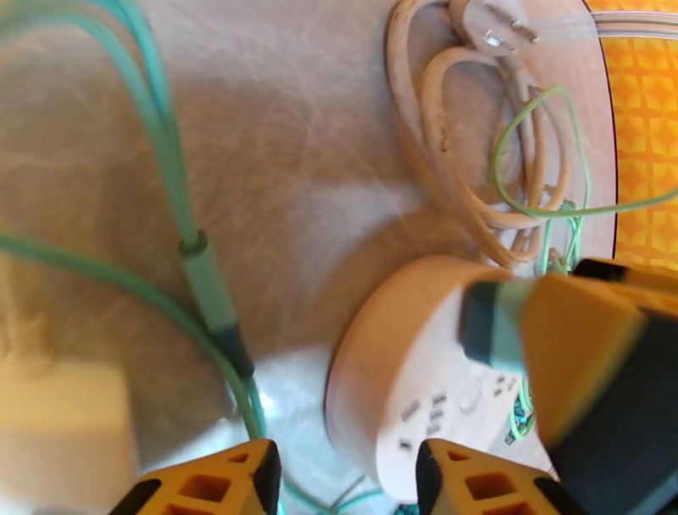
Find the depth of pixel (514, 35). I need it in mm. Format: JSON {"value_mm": 120}
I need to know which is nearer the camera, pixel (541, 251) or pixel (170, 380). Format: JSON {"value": "pixel (170, 380)"}
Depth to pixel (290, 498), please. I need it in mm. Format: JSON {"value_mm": 120}
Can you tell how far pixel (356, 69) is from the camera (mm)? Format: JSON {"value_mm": 106}
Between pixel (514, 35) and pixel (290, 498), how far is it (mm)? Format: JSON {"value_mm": 223}
